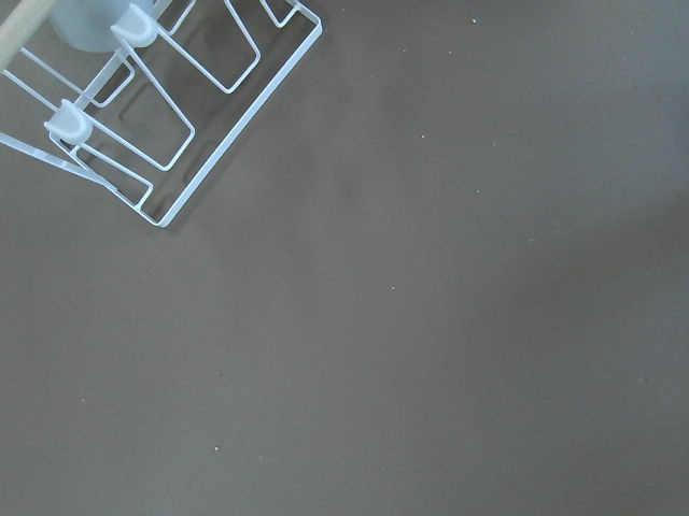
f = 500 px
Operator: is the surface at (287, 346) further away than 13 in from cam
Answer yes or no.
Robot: yes
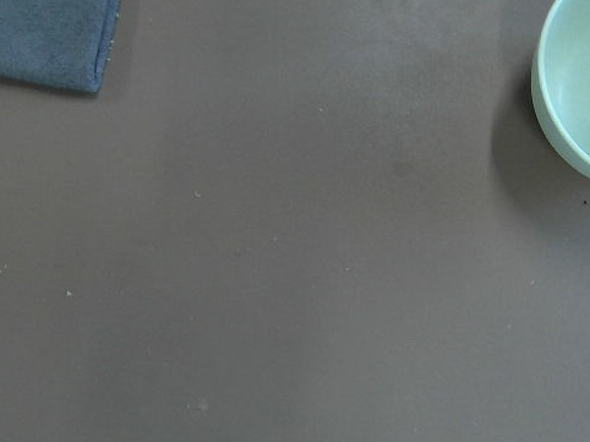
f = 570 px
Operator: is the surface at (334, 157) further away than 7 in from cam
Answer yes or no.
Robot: yes
